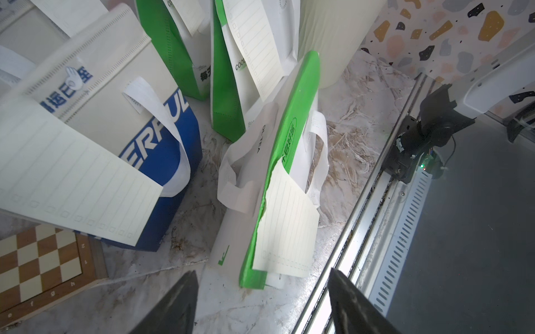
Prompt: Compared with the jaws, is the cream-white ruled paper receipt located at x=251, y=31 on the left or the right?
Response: Going by the photo, left.

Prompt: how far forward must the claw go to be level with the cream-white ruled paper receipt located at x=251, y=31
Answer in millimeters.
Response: About 243 millimeters, forward only.

